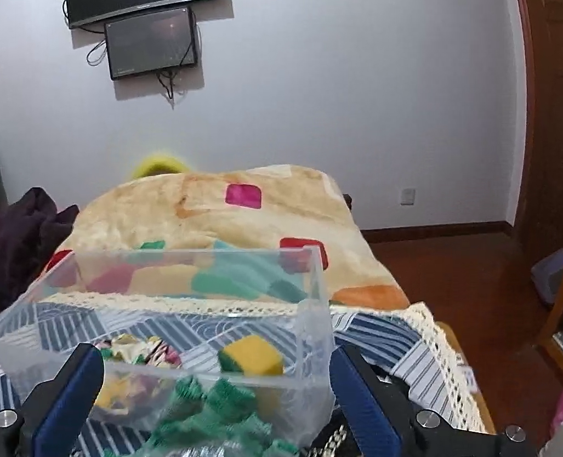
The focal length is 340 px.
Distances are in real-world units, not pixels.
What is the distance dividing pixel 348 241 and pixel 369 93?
113.8cm

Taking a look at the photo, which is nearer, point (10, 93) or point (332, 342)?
point (332, 342)

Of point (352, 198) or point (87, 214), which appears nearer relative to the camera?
point (87, 214)

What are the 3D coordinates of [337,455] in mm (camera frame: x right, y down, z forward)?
(36, 116, 148)

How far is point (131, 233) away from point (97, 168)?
996mm

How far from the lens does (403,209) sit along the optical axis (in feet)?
5.949

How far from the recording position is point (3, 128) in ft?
4.097

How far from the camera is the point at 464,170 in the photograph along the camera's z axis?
177.5 centimetres

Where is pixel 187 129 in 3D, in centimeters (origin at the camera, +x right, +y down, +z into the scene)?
(-41.3, -46.2, 146.9)

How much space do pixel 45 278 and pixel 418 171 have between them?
71.11 inches

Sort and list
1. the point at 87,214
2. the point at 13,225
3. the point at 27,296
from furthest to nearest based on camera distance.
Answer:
1. the point at 87,214
2. the point at 13,225
3. the point at 27,296

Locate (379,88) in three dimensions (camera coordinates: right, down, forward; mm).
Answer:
(506, -689, 1530)

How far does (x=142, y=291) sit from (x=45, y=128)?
58.94 inches

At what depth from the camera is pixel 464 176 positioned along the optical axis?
178.8 cm

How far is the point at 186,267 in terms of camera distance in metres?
0.319

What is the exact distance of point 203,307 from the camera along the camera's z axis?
0.339m

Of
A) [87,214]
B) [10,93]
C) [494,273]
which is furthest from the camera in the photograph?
[494,273]

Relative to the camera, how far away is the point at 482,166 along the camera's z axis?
1780 mm

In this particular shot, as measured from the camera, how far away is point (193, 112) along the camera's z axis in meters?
1.444

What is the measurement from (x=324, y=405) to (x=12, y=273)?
759mm

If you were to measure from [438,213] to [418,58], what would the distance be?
0.875 m

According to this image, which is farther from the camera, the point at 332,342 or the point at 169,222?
the point at 169,222

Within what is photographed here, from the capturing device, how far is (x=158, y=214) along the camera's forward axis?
0.730 metres
